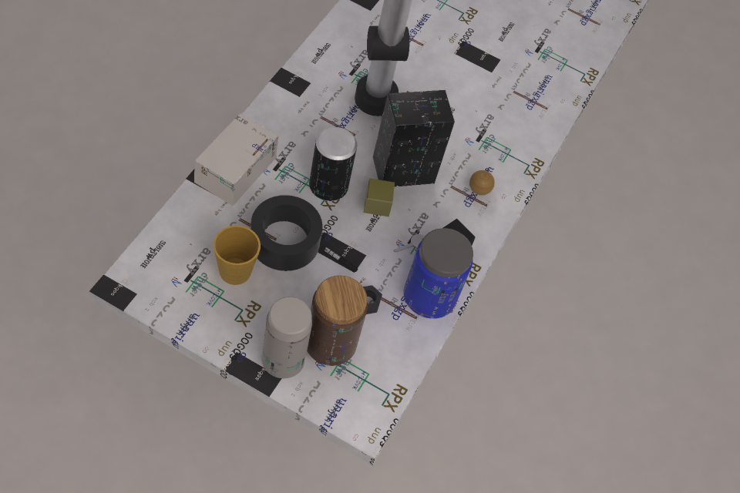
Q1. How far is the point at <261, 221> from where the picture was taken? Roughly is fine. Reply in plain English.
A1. That's 1.7 meters.

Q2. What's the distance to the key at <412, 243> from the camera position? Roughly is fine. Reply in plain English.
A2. It's roughly 1.8 meters from the lens.

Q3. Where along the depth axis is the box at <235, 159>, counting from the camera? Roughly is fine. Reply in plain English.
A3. 1.7 meters from the camera.

